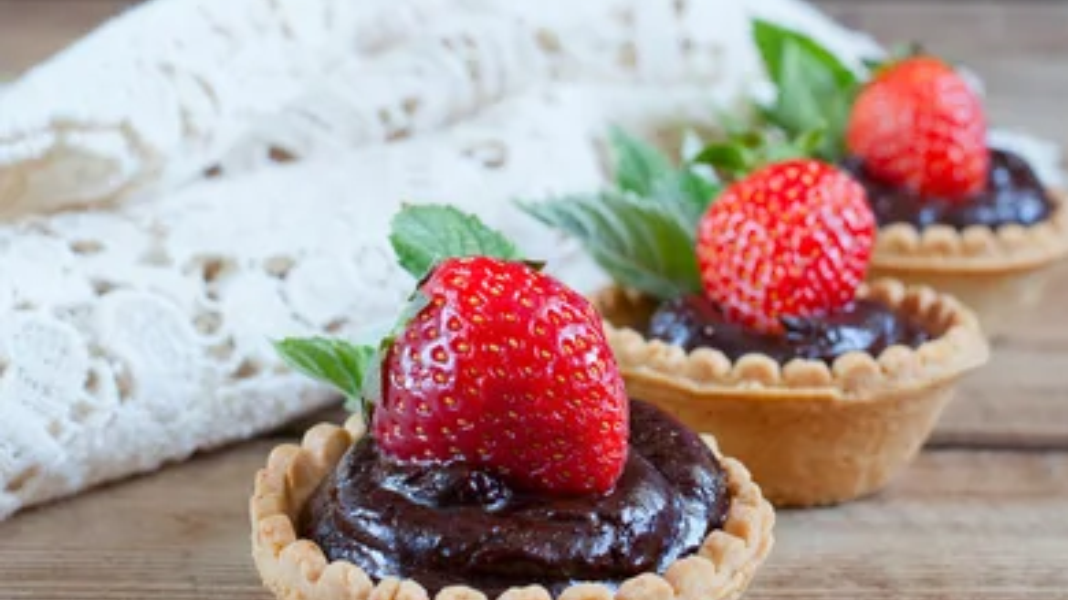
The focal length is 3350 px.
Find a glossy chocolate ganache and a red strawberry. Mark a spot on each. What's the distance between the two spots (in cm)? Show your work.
Glossy chocolate ganache: pixel (518, 521), depth ≈ 42.1 cm
Red strawberry: pixel (507, 382), depth ≈ 42.0 cm
Offset in the image plane ≈ 1.8 cm
Depth offset = 42.1 - 42.0 = 0.1 cm
Distance = √(offset in the image plane² + depth offset²) = √(1.8² + 0.1²) = 1.8 cm
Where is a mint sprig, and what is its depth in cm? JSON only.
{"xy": [420, 261], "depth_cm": 44.7}
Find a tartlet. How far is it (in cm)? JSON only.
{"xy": [499, 513], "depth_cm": 42.3}
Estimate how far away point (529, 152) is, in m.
0.595
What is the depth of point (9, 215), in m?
0.529
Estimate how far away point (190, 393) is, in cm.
52.0
